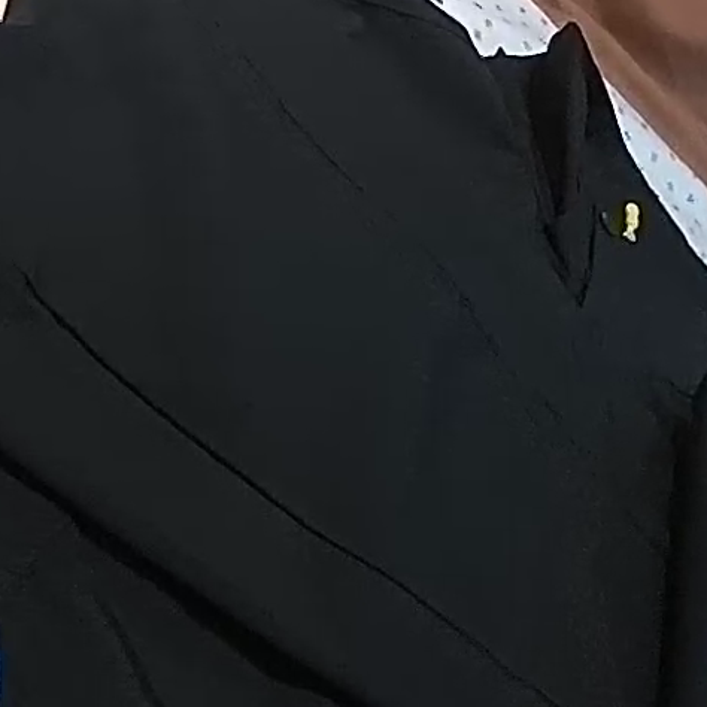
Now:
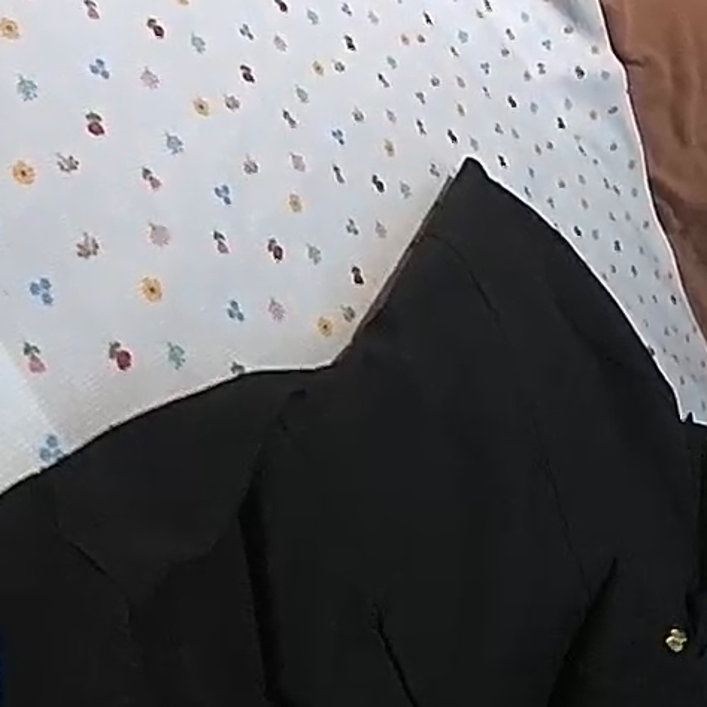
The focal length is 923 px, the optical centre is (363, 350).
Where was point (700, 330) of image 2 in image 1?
out of view
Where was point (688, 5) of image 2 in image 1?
out of view
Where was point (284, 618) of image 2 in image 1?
out of view
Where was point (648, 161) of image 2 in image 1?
out of view
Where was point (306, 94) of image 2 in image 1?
out of view
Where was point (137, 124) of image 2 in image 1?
out of view
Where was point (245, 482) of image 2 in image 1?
out of view
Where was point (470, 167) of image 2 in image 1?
out of view
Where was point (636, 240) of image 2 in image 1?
out of view
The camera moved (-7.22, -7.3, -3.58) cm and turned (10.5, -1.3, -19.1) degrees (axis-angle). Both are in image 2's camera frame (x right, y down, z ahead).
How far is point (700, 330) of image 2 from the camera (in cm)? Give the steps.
Same point in image 1: out of view, so can't triangulate
Depth by eye ≈ 61.4 cm
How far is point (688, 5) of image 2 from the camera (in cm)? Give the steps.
Same point in image 1: out of view, so can't triangulate
Depth by eye ≈ 57.2 cm
